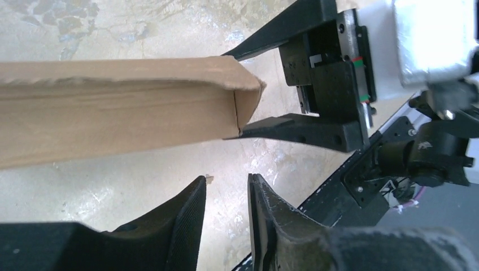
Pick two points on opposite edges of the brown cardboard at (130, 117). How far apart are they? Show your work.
Actual size ~ 5.8 cm
Edges: (129, 60), (132, 151)
Size in the image = sqrt((132 - 129)**2 + (151 - 60)**2) = 91 px
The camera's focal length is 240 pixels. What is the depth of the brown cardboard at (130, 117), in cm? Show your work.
Distance = focal length * actual size / size in the image = 240 * 5.8 / 91 = 15.3 cm
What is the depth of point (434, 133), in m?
0.33
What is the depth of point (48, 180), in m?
0.29
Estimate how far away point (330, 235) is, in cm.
3.6
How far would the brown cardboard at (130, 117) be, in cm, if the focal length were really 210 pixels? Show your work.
Distance = focal length * actual size / size in the image = 210 * 5.8 / 91 = 13.4 cm
